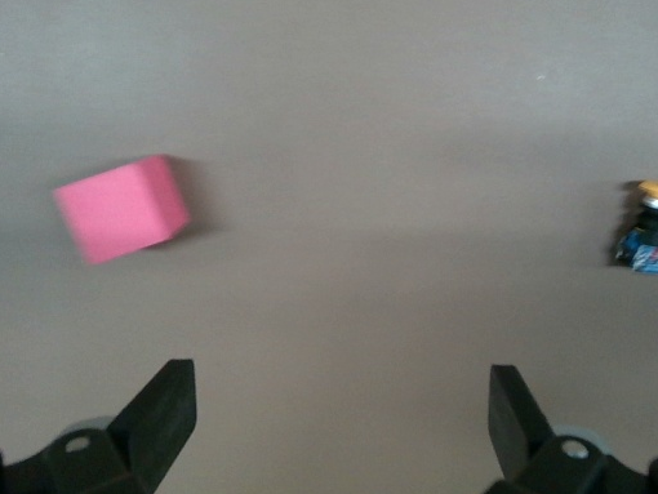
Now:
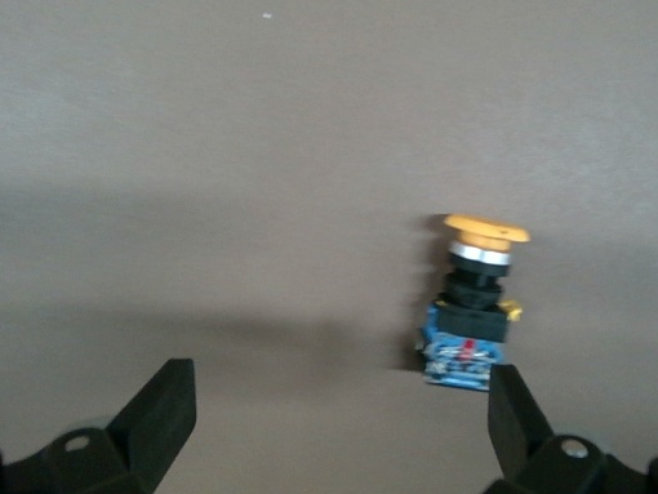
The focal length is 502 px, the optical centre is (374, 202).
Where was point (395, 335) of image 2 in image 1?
[607, 248]
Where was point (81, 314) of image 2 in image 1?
[446, 248]
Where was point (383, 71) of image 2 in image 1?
[604, 103]
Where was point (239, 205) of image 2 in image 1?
[527, 184]
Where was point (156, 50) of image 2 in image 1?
[483, 102]
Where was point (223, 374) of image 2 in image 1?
[518, 274]
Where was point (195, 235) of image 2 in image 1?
[504, 202]
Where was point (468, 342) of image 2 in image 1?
[657, 249]
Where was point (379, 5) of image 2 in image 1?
[603, 65]
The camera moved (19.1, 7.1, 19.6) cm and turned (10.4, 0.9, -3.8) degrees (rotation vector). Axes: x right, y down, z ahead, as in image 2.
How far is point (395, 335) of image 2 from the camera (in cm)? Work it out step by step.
Match in image 1: (607, 248)
Lens distortion: small
With the camera's turn undone = (607, 248) rotated by (-10.4, -0.9, 3.8) degrees = (599, 358)
Disparity in x = 599 - 395 = 204 px
Pixels from centre = 599 - 374 = 225 px
Depth = (focal length · move right - pixels from centre · move ahead) / disparity = (502 · 19.1 - 225 · 19.6) / 204 = (9588.2 - 4410) / 204 = 5178.2 / 204 = 25.4 cm
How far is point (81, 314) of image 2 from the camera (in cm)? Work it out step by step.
Match in image 1: (446, 248)
Lens distortion: small
With the camera's turn undone = (446, 248) rotated by (-10.4, -0.9, 3.8) degrees = (434, 347)
Disparity in x = 434 - 81 = 353 px
Pixels from centre = 434 - 374 = 60 px
Depth = (focal length · move right - pixels from centre · move ahead) / disparity = (502 · 19.1 - 60 · 19.6) / 353 = (9588.2 - 1176) / 353 = 8412.2 / 353 = 23.8 cm
